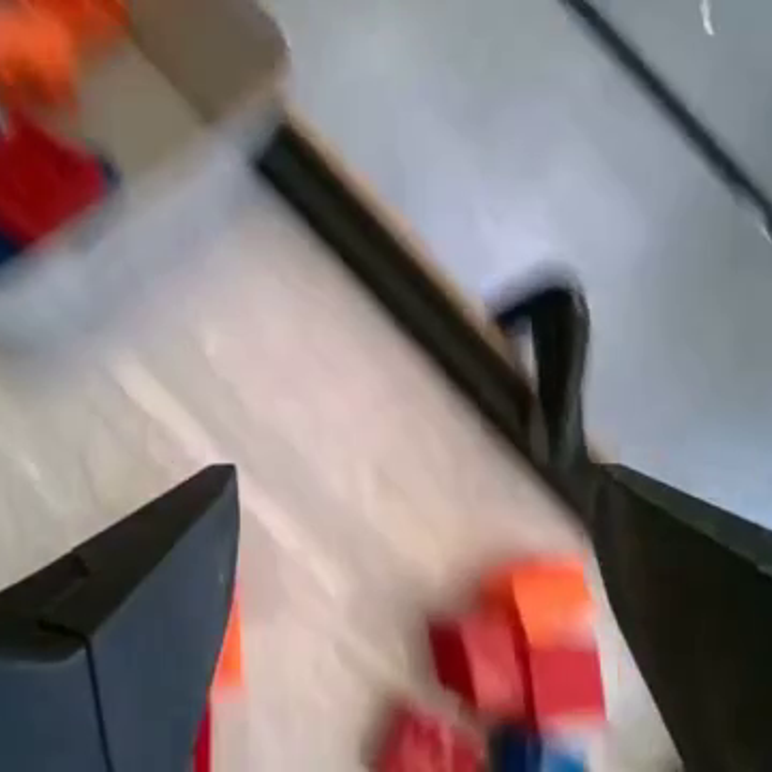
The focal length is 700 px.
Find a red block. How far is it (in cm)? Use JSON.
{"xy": [26, 179], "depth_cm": 22.0}
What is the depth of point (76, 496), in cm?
25.0
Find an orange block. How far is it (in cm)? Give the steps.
Position in the image: (537, 588)
Edges: (498, 607), (591, 594)
Apparent span = sqrt((591 - 498)^2 + (607 - 594)^2) = 94 px
True span: about 3.6 cm
Depth = focal length * true span / apparent span = 700 * 3.6 / 94 = 26.8 cm
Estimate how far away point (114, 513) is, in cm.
25.3
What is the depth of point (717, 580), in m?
0.075
